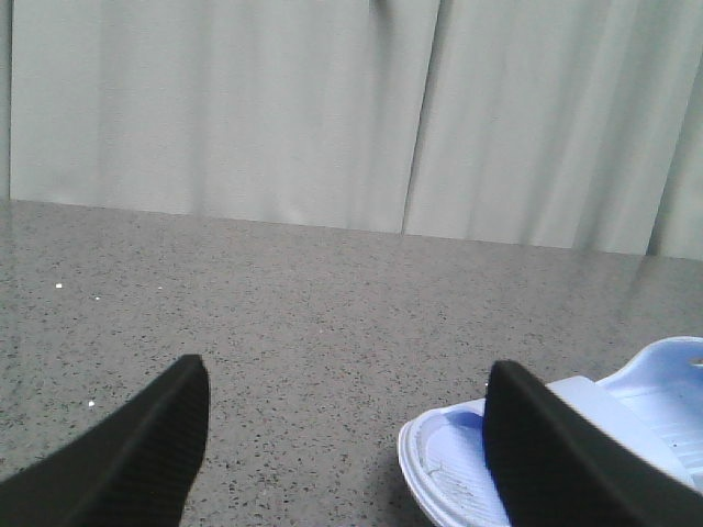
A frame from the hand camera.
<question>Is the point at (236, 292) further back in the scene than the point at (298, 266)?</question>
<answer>No.</answer>
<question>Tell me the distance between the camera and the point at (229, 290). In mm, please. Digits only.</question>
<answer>458</answer>
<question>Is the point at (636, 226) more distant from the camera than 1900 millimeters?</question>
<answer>No.</answer>
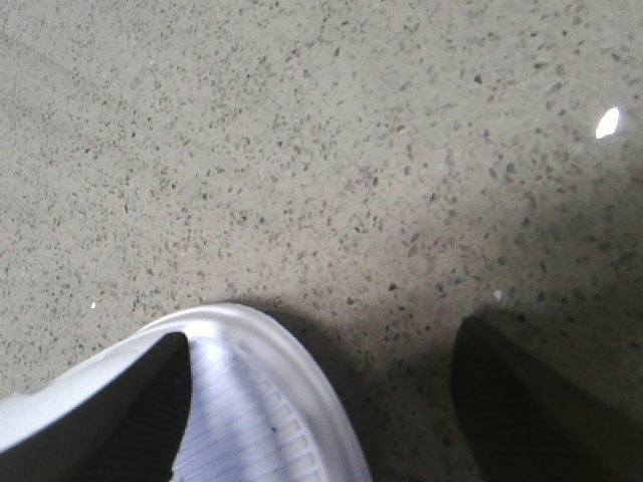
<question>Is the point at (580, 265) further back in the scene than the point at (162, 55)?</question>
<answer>No.</answer>
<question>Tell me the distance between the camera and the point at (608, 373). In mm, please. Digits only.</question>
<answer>115</answer>
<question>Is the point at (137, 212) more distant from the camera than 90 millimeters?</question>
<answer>Yes.</answer>
